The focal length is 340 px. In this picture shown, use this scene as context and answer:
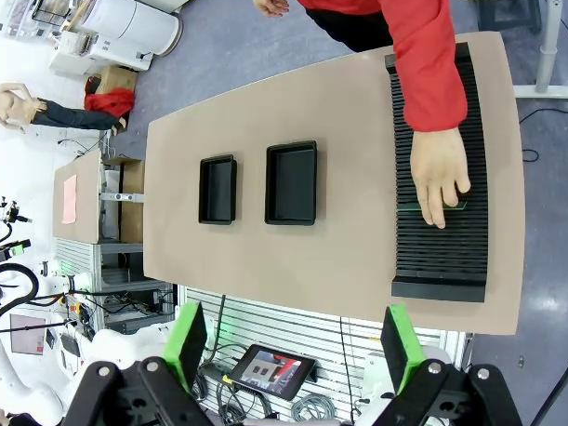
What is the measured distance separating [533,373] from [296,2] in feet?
8.142

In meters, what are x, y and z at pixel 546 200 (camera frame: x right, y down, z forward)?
(1.107, -0.059, 1.094)

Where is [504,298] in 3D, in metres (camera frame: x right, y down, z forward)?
(0.404, 0.155, 0.502)

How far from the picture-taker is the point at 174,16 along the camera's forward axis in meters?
2.633

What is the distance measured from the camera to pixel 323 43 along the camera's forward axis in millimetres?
1745

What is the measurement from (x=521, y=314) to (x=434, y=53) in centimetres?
128.4

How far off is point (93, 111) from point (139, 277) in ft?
5.948

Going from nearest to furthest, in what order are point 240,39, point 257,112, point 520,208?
point 520,208 → point 257,112 → point 240,39

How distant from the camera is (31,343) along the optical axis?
2.252 meters

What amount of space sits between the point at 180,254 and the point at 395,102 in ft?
2.600

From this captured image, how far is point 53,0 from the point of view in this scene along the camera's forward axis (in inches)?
89.28

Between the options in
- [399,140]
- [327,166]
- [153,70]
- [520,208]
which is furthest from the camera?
[153,70]

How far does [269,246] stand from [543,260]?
1172mm

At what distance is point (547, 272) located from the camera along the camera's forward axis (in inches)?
42.51

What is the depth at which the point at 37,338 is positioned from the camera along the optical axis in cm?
230.8

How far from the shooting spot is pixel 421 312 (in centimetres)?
59.9

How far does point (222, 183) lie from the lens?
0.939 meters

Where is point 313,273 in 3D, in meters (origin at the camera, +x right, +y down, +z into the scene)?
(0.068, 0.140, 0.753)

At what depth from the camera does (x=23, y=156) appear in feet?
8.582

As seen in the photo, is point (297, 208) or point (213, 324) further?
point (213, 324)

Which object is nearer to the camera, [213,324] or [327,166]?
[327,166]

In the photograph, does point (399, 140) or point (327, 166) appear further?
point (327, 166)

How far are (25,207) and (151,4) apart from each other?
92.19 inches
